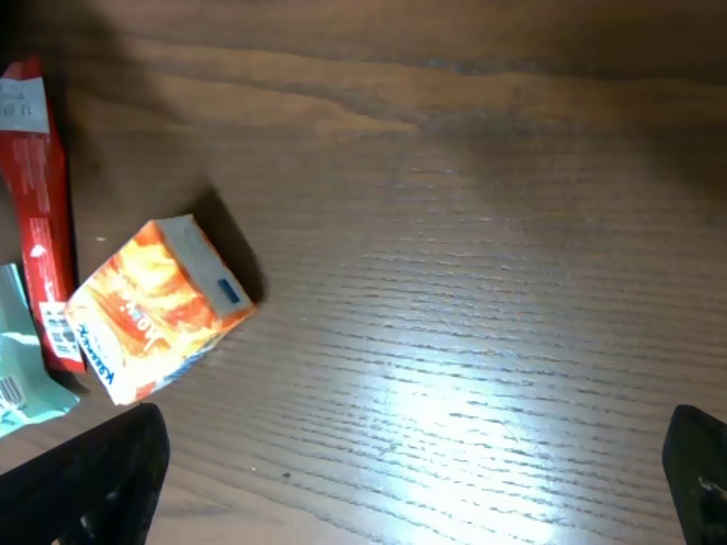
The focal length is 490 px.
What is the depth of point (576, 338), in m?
0.177
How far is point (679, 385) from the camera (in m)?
0.168
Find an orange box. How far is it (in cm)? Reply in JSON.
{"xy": [153, 309], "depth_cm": 19.4}
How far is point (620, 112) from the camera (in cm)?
16.3
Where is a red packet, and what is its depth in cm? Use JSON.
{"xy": [29, 152], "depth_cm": 22.8}
